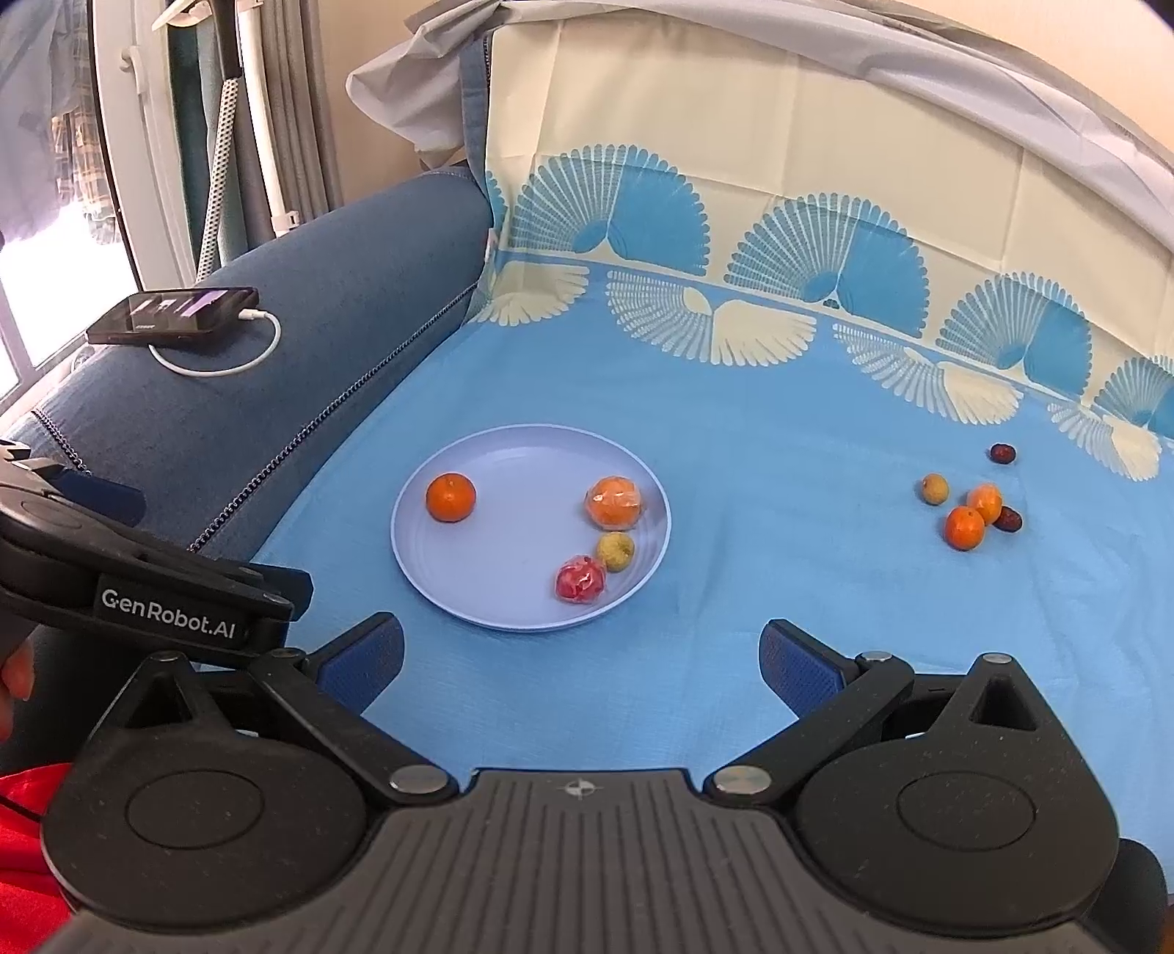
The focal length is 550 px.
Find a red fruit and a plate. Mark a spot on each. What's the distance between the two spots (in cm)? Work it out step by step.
Red fruit: pixel (580, 577), depth ~ 34.9 cm
Plate: pixel (486, 568), depth ~ 37.9 cm
Offset across the image ~ 6.6 cm
Depth offset = 37.9 - 34.9 = 3.0 cm
Total distance = sqrt(offset across the image**2 + depth offset**2) = sqrt(6.6**2 + 3.0**2) = 7.2 cm
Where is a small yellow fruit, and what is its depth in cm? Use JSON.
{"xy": [617, 548], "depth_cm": 37.0}
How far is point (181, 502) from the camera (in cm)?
30.6
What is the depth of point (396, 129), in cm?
65.5
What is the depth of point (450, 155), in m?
0.724
